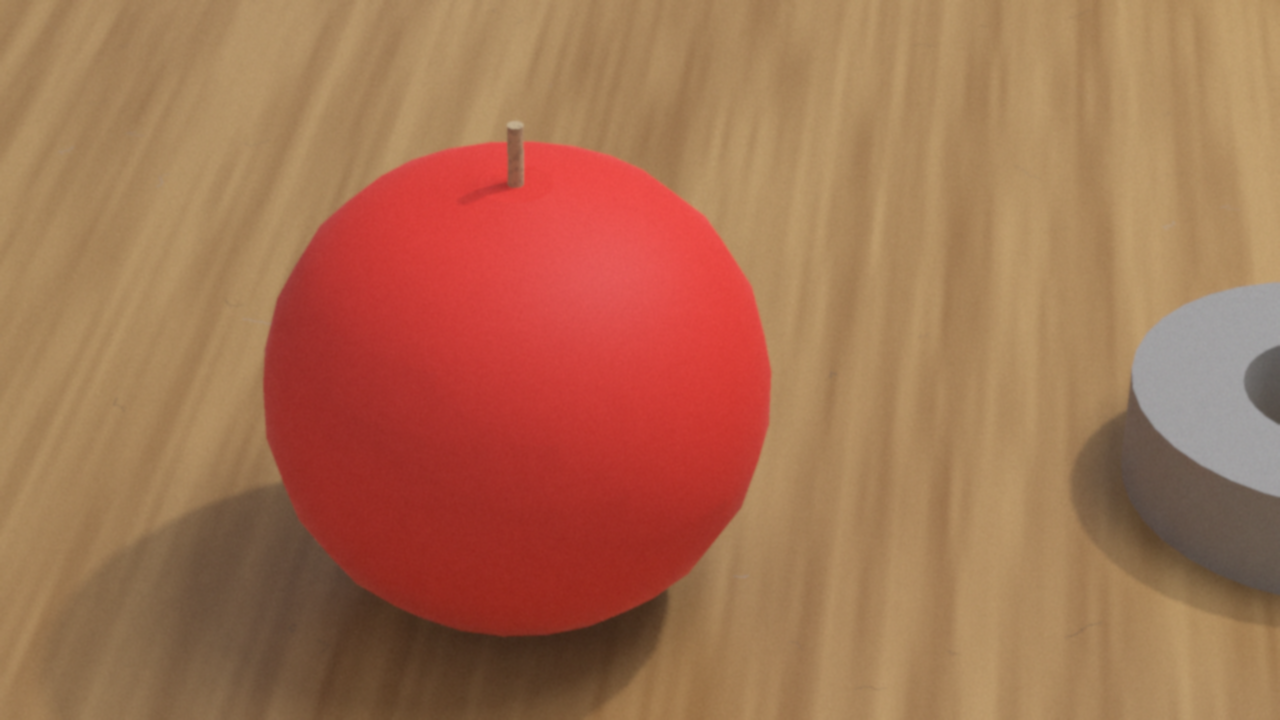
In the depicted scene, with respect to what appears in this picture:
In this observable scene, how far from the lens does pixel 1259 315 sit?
57.0 cm

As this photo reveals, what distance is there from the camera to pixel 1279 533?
528 millimetres

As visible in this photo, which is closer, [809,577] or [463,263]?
[463,263]

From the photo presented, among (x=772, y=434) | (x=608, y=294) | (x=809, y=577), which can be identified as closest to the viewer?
(x=608, y=294)

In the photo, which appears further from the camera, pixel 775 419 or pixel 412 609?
pixel 775 419

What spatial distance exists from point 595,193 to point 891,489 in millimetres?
92

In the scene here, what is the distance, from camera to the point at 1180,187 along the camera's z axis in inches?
25.39

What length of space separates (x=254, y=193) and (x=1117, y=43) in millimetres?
190

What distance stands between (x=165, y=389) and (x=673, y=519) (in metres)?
0.127

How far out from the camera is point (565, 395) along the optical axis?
18.77 inches

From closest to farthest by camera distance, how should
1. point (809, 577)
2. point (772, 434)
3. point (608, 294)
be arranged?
1. point (608, 294)
2. point (809, 577)
3. point (772, 434)

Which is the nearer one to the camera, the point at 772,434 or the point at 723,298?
the point at 723,298

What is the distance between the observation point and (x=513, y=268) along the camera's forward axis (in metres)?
0.482

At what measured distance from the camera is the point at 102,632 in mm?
521

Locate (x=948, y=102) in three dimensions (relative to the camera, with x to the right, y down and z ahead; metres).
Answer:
(0.064, -0.053, 0.673)

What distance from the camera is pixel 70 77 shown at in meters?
0.677

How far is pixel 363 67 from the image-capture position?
0.682 m

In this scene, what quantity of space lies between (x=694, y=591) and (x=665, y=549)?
3.9cm

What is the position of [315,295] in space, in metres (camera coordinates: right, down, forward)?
(-0.049, -0.010, 0.493)

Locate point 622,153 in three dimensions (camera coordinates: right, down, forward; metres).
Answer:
(-0.004, -0.041, 0.653)

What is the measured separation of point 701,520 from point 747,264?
12.9 cm

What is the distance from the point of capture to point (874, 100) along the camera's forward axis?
67.3cm

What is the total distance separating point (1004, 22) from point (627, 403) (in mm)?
250
